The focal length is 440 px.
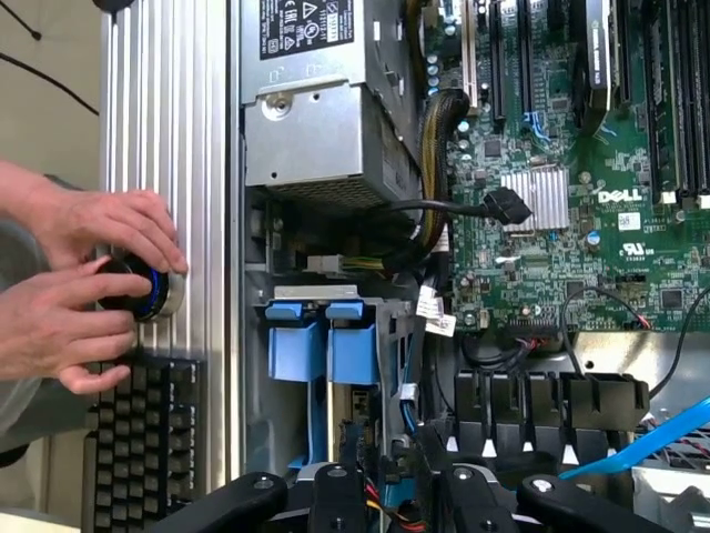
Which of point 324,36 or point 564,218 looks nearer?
point 324,36

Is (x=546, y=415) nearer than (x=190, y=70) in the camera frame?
Yes

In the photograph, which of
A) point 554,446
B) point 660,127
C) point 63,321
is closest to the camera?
point 554,446

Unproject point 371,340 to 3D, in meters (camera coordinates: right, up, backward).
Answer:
(0.008, -0.033, -0.210)

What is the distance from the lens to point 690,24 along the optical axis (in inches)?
11.23

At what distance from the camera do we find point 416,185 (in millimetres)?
340

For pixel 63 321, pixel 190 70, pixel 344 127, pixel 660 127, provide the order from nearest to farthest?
pixel 344 127 → pixel 660 127 → pixel 63 321 → pixel 190 70

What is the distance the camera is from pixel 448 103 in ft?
0.853

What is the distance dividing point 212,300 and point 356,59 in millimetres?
289

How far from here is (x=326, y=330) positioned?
0.232m

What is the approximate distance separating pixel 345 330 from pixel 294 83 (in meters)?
0.124

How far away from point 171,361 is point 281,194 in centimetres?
24.9

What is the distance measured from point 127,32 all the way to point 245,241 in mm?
402

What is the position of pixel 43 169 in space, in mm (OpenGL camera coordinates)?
(-1145, 377, -1592)

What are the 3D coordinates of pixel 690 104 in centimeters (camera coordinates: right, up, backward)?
(21.9, 10.8, -28.1)

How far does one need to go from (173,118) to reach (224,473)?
35.9 centimetres

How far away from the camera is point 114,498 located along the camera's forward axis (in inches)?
16.04

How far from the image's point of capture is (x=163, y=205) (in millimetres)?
428

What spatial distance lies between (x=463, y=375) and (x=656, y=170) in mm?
192

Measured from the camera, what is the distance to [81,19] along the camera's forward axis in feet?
5.268

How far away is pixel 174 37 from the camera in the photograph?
0.457 meters

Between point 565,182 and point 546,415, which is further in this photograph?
point 565,182

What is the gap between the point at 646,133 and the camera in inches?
11.76
